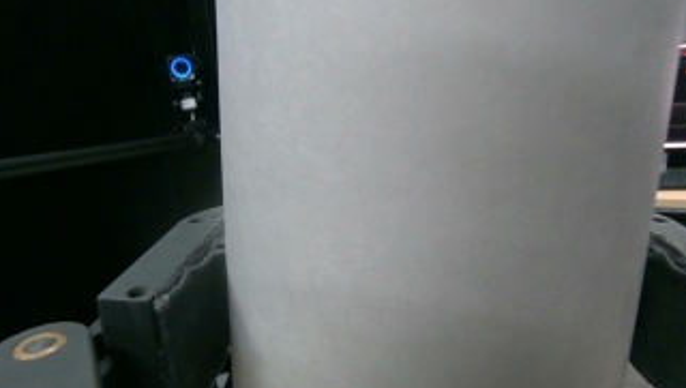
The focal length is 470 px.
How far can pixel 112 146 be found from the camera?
4.116 feet

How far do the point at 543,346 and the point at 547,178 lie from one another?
2.3 cm

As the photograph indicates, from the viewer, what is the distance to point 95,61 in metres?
1.233

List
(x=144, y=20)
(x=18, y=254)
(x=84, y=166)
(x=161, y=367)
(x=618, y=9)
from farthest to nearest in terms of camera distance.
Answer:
(x=144, y=20), (x=84, y=166), (x=18, y=254), (x=161, y=367), (x=618, y=9)

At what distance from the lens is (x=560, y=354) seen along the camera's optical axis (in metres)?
0.059

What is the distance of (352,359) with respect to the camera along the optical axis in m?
0.060

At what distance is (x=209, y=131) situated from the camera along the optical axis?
4.727ft

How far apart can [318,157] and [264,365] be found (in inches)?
1.38

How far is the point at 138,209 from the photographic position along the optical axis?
4.386ft

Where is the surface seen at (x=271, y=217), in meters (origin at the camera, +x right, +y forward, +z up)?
(-0.009, 0.062, -0.003)

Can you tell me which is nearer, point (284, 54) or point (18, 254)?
point (284, 54)

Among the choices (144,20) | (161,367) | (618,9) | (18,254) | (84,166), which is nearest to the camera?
(618,9)

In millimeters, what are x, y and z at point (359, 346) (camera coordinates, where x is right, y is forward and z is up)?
(2, 60, -20)

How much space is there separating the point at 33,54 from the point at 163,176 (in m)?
0.429

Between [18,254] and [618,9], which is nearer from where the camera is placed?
[618,9]

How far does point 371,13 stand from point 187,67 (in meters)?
1.481

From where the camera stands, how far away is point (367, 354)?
0.195 ft

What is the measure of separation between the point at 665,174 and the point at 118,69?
1703mm

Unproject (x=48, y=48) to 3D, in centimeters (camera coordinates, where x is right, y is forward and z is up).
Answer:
(-67.9, 113.9, 33.7)

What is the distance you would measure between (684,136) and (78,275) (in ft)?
6.172

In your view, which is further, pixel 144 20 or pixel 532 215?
pixel 144 20

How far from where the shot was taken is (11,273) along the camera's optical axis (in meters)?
1.084

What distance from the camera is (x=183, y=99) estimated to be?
56.27 inches
